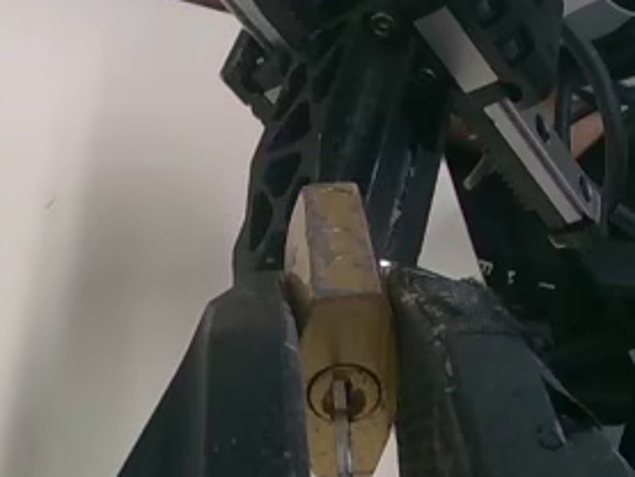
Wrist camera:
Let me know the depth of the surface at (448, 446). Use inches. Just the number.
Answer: 3
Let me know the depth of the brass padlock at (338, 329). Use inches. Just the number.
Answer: 4
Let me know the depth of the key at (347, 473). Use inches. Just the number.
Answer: 4
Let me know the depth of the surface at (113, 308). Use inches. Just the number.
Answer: 12
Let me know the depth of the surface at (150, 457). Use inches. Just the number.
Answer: 3
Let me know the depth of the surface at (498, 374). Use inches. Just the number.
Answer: 3
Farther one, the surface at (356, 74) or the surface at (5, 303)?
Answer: surface at (5, 303)
